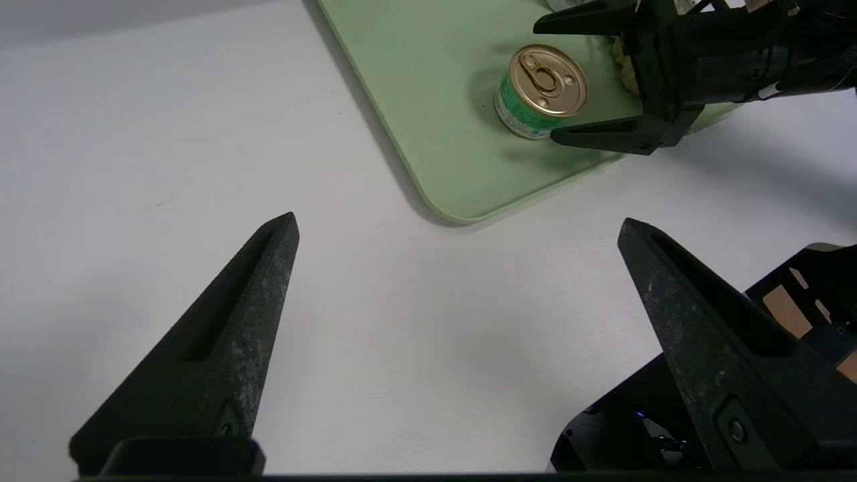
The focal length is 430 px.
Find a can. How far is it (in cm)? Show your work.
Pixel: (543, 89)
Edges: (520, 136), (562, 52)
Apparent size = sqrt((562 - 520)**2 + (136 - 52)**2) = 94 px
Actual size ~ 7.2 cm
Depth = focal length * actual size / apparent size = 430 * 7.2 / 94 = 32.9 cm
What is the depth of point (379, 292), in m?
0.275
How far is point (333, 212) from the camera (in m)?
0.285
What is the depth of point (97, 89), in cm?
27.2
